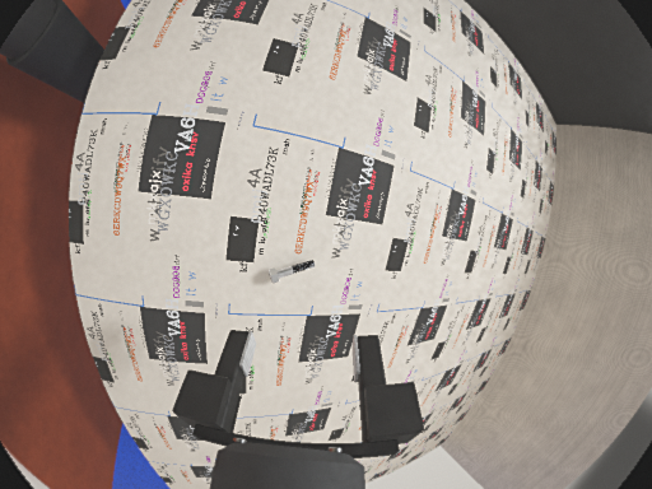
(1) Work out how far the bolt @ (x=289, y=270) is from the camera's viewpoint. Roughly is fine.
Solution: 0.21 m
(2) Say how far pixel (x=420, y=49) is from the bolt @ (x=289, y=270). Roughly is fine.
Solution: 0.31 m
(3) How far is pixel (x=192, y=57) from where the picture was taken? Roughly is fine.
Solution: 0.13 m
(4) Pixel (x=459, y=372) — depth? Roughly is fine.
Solution: 0.45 m
(5) From where this photo was taken, how far away is pixel (x=256, y=275)? Roughly is fine.
Solution: 0.21 m
(6) How far does the camera sit from pixel (x=420, y=49)? Roughly is fine.
Solution: 0.21 m
